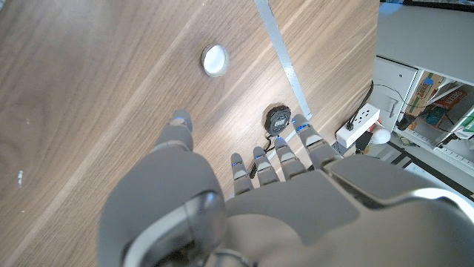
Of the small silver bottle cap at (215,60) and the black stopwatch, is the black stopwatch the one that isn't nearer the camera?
yes
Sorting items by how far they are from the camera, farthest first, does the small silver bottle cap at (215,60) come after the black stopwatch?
yes
